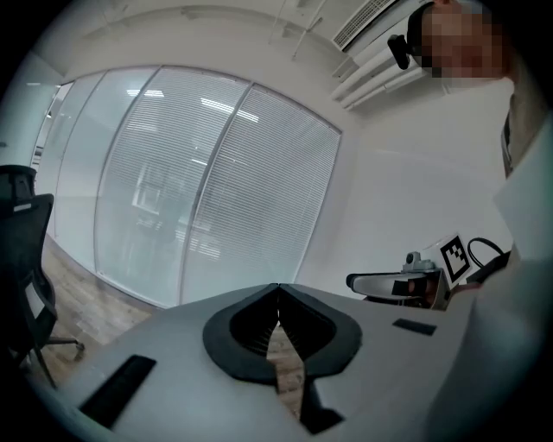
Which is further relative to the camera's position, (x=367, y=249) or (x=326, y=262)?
(x=326, y=262)

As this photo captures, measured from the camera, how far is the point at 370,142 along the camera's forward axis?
1240 millimetres

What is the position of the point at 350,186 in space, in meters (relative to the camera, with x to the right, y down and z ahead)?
(0.861, -0.412, 1.395)

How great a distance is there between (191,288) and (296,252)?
112.4cm

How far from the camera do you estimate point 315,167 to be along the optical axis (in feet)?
4.24

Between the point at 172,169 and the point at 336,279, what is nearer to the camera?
the point at 172,169

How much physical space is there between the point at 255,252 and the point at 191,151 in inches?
42.42

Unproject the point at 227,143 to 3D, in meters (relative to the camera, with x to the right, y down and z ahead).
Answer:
(-0.437, -0.684, 1.017)

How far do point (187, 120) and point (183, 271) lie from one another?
4.538ft

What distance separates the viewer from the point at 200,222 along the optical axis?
3.385ft

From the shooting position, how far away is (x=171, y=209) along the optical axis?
0.93m

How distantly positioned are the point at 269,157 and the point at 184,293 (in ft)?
5.11

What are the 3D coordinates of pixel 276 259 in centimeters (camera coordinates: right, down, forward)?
(-0.2, 39.0, 128.4)

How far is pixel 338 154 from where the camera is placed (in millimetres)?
1325

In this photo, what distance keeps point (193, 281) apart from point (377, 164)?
220.2 cm

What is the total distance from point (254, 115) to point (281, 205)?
92.9 centimetres

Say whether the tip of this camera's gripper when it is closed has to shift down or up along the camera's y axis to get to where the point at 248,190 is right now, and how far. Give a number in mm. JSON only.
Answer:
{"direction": "up", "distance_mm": 325}

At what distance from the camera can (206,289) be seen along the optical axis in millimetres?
1092

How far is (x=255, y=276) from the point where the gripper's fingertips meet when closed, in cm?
125.0

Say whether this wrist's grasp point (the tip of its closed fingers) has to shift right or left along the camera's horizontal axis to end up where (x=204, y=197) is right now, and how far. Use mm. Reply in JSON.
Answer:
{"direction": "left", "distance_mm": 629}

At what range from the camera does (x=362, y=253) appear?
106.6 cm

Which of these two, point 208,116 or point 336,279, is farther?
point 336,279

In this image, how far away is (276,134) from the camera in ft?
3.71

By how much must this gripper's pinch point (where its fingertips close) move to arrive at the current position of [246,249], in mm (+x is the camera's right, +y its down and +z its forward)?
(-291, 209, 1070)

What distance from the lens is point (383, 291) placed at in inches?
5.18
